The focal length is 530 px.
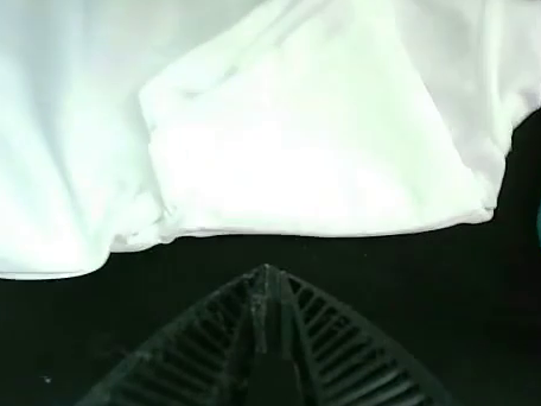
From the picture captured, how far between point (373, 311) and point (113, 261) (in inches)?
4.94

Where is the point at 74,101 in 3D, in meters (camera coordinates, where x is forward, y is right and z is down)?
(0.245, -0.086, -0.045)

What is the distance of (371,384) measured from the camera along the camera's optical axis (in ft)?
0.302

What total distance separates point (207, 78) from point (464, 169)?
121mm

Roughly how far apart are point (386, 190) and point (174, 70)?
10.7 centimetres

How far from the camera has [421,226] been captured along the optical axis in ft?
0.781

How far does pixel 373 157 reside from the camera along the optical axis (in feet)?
0.784

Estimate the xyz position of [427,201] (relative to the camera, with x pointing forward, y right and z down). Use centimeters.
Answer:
(23.8, 7.1, -0.1)

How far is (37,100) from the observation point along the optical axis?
24.6 centimetres

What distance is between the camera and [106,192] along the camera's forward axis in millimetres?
246

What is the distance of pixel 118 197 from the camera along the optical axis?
0.806 feet

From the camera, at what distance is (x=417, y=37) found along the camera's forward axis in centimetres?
23.5

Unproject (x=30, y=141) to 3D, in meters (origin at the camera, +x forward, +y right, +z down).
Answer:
(0.246, -0.105, -0.027)

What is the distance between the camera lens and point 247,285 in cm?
12.6

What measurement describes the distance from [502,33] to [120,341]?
225 millimetres

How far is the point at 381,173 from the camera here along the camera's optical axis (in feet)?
0.784

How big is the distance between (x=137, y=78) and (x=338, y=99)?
90mm

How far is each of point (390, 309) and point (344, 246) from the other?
3.8cm
